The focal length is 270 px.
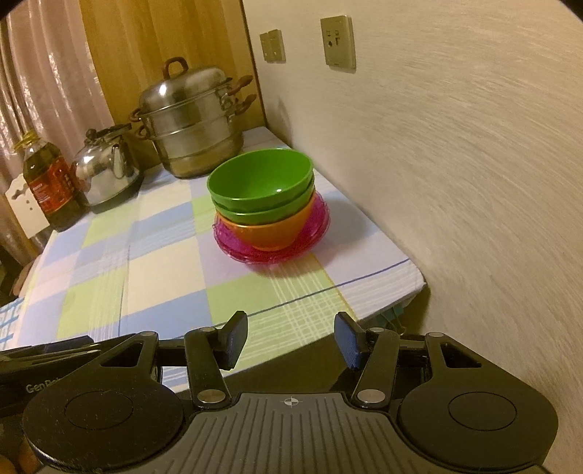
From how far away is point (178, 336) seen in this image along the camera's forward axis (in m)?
0.35

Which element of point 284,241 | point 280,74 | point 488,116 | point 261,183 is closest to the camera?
point 488,116

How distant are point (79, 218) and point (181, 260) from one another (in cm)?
56.6

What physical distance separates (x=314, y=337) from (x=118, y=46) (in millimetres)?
976

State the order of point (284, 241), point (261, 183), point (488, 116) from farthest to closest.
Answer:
point (261, 183), point (284, 241), point (488, 116)

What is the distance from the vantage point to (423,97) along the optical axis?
23.3 centimetres

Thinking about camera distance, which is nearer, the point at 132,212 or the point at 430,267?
the point at 430,267

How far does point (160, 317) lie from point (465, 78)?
48.9cm

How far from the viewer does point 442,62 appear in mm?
183

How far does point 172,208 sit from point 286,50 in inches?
18.54

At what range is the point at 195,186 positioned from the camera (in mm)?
672

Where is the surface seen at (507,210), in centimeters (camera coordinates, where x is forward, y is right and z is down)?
(18.6, 19.7, -3.6)

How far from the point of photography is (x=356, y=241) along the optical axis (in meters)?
0.43

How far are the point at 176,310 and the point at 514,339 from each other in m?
0.45

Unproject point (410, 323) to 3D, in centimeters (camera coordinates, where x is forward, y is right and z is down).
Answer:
(43.4, 21.2, 13.0)

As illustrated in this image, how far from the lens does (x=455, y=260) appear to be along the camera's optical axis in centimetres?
28.3

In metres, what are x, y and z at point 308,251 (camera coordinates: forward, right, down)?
(0.428, 0.028, 0.002)

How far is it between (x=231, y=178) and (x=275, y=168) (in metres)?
0.07

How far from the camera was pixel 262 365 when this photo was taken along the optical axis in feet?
1.01

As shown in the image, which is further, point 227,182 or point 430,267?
point 227,182

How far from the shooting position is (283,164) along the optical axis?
1.366 feet

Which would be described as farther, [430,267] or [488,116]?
[430,267]

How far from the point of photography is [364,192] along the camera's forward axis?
456 millimetres
